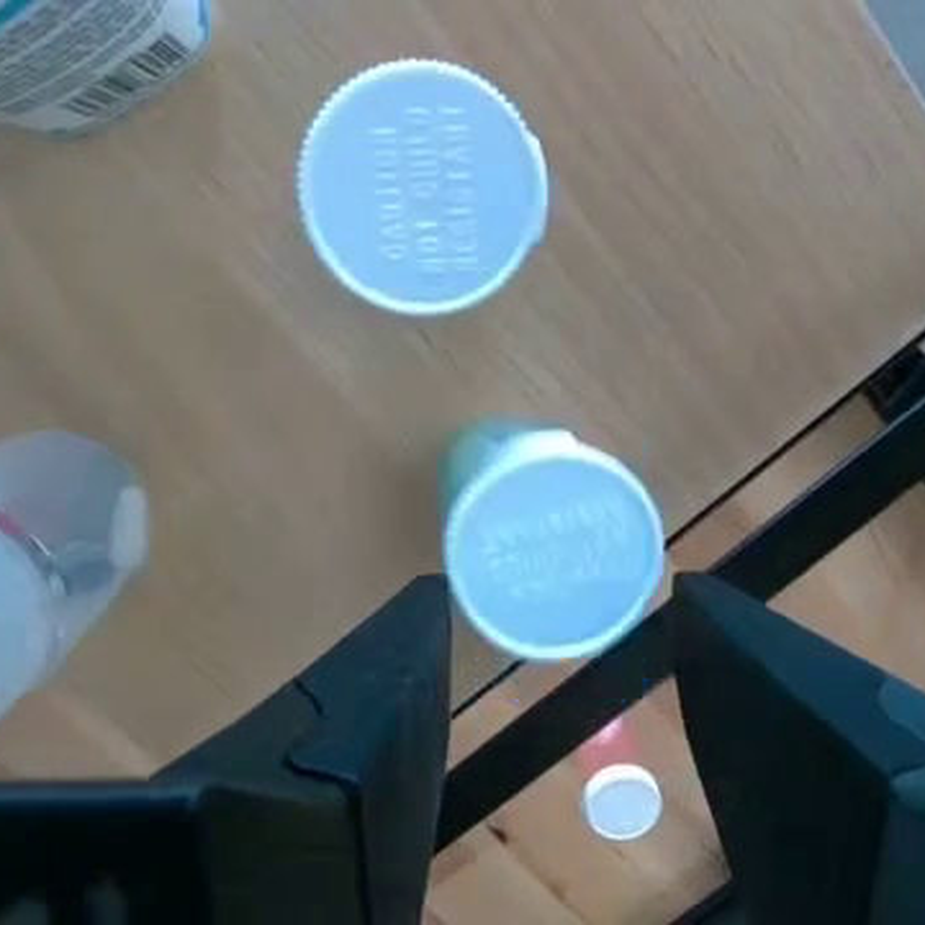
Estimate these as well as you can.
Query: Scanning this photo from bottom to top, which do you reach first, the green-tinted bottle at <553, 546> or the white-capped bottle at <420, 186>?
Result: the green-tinted bottle
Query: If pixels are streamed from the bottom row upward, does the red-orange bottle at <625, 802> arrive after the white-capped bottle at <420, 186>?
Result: no
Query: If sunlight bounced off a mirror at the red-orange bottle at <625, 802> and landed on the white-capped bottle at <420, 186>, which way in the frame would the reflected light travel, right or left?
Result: left
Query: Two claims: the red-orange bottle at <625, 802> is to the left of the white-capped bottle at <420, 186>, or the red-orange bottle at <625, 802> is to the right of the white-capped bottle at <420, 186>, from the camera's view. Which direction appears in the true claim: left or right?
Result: right
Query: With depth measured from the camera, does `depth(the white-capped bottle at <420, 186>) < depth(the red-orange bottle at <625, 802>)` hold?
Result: yes
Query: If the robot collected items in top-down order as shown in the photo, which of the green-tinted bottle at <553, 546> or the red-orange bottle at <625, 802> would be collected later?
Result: the red-orange bottle
